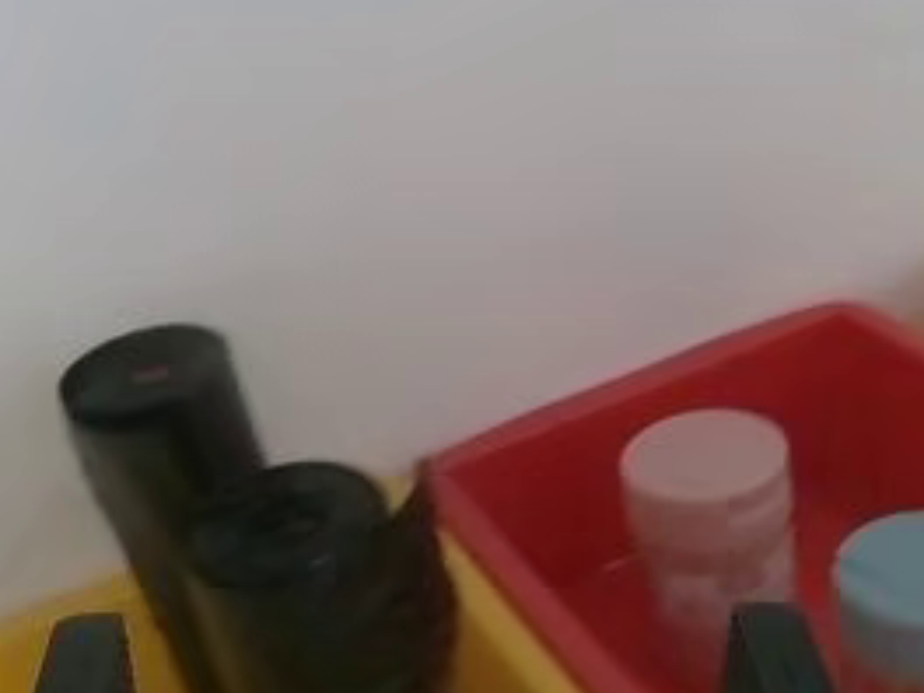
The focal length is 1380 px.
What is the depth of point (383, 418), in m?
0.46
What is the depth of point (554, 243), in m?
0.46
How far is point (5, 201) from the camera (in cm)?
37.8
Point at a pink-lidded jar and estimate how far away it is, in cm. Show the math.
Pixel: (708, 470)
Endpoints: (643, 557), (792, 536)
Span in the image = √((792 − 643)² + (557 − 536)²) = 150 px
Real span ≈ 4.5 cm
Depth = focal length × real span / span in the image = 1380 × 4.5 / 150 = 41.4 cm
